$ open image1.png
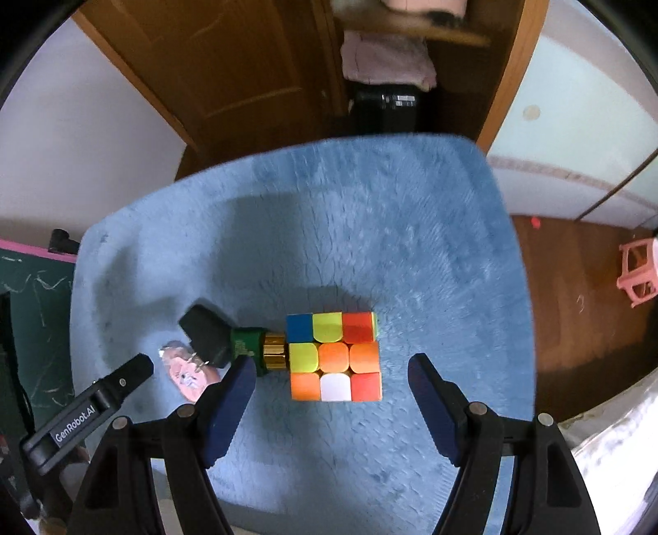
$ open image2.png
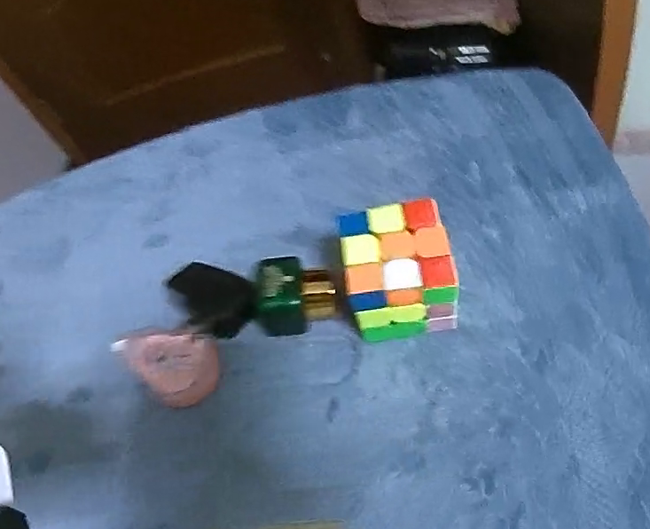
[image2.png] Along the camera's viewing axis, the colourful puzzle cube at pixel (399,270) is 27 cm out.
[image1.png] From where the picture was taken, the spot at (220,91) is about 79 cm away.
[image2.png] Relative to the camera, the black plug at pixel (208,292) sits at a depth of 33 cm.
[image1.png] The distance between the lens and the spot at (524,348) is 17 cm.
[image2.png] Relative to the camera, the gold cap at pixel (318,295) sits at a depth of 30 cm.
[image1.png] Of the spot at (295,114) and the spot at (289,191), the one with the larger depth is the spot at (295,114).
